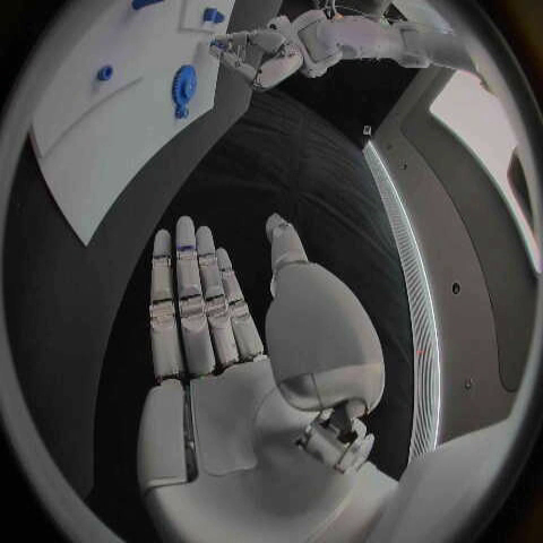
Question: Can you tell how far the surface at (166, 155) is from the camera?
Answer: It's 21.4 centimetres away.

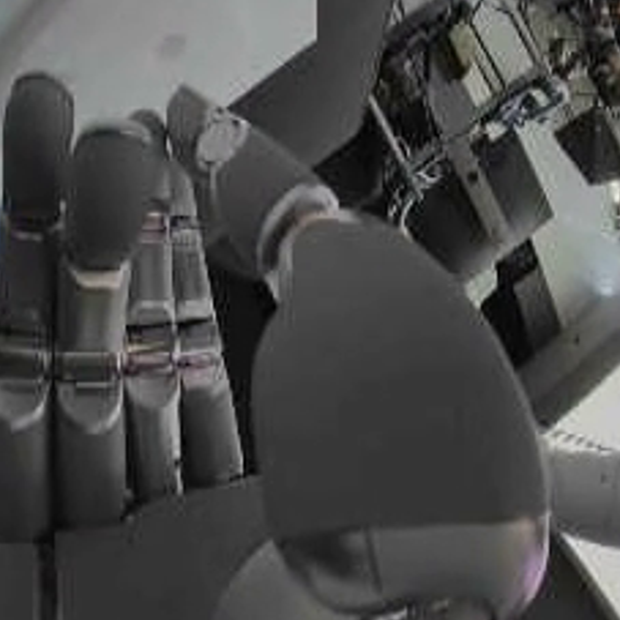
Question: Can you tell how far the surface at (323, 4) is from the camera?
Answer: It's 20.1 centimetres away.

